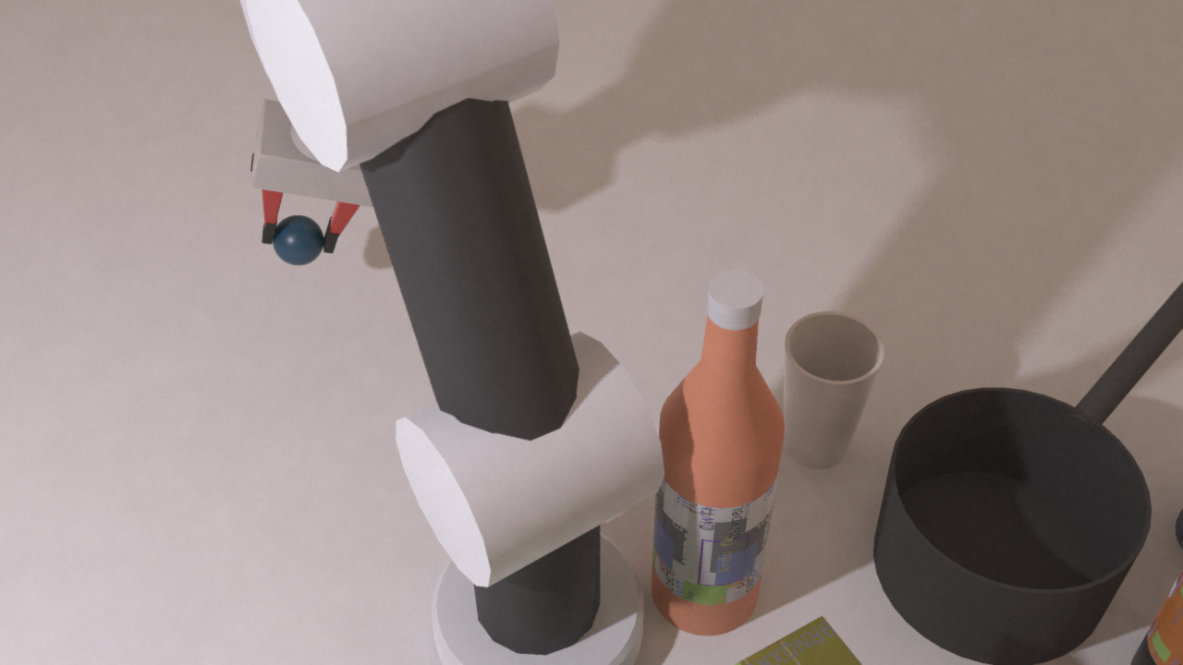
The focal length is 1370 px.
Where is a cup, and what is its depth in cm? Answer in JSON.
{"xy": [823, 402], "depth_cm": 96.8}
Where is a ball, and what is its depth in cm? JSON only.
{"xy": [298, 240], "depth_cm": 105.3}
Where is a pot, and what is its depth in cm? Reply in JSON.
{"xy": [1017, 513], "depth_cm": 100.4}
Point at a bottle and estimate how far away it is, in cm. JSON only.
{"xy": [717, 471], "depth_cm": 80.4}
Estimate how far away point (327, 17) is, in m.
0.618
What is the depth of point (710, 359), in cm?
77.4
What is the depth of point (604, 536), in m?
0.958
